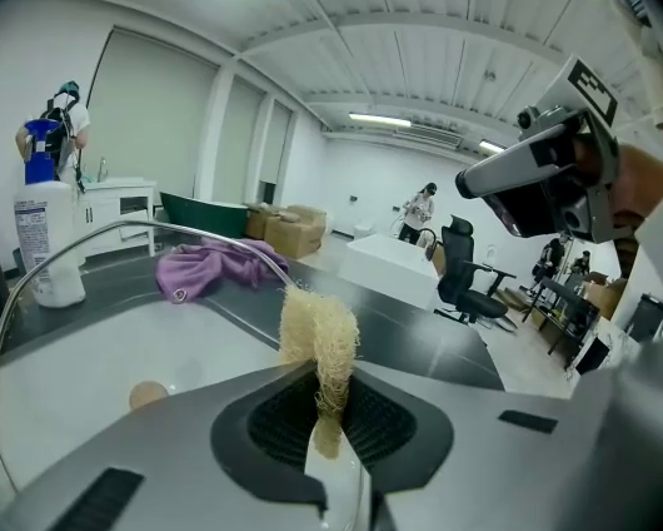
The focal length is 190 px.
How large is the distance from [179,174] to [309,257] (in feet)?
7.31

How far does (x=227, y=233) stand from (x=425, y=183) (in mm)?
4154

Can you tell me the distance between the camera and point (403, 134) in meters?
3.35

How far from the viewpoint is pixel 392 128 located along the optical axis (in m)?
3.56

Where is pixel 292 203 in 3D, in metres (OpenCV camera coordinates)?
(-0.921, -1.464, 4.253)

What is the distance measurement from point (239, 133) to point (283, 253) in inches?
86.51

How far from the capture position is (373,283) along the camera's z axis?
1433 millimetres

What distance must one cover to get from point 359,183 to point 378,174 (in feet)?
1.67

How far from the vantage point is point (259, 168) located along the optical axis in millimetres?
3055

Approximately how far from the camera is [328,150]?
4.54 meters

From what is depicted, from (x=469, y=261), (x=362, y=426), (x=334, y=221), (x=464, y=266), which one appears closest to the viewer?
(x=362, y=426)

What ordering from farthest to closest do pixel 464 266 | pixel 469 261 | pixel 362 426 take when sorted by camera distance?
pixel 469 261, pixel 464 266, pixel 362 426

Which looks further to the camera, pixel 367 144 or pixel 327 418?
pixel 367 144

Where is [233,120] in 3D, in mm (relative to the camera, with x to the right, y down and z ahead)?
(-1530, -2301, 2326)

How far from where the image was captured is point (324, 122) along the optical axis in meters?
3.78

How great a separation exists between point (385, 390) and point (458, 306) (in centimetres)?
175.1

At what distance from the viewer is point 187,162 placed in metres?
2.02

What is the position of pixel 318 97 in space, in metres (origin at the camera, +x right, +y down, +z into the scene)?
(-0.218, -3.219, 2.881)

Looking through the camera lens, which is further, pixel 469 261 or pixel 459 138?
pixel 459 138

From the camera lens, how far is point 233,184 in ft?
9.42

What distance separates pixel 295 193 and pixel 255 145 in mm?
1505

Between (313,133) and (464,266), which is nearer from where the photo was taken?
(464,266)

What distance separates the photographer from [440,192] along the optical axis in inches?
149.18
